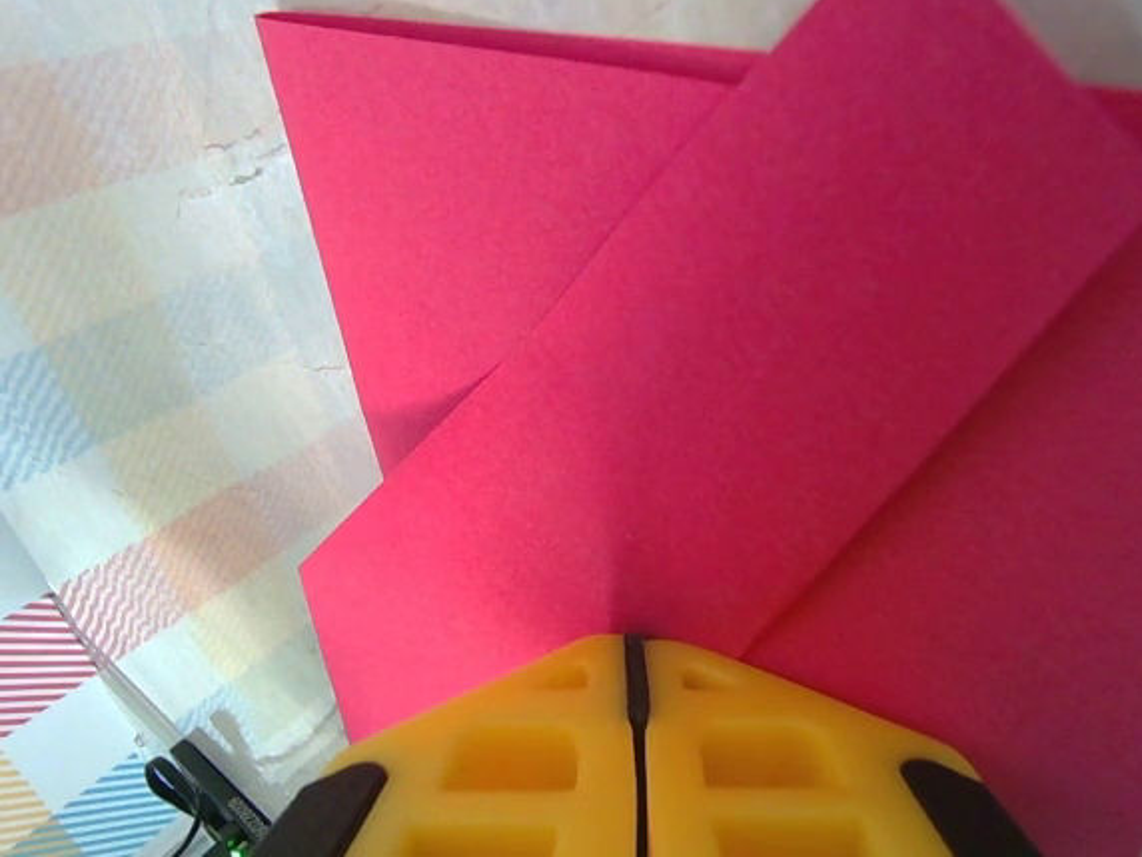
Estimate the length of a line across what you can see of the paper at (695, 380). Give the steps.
Physical span ≈ 2.9 cm
Edges: (581, 274), (855, 528)
Span in pixels = √((855 - 581)² + (528 - 274)²) = 374 px
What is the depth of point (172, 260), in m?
0.13
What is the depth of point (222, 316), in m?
0.13
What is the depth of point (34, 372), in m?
0.24
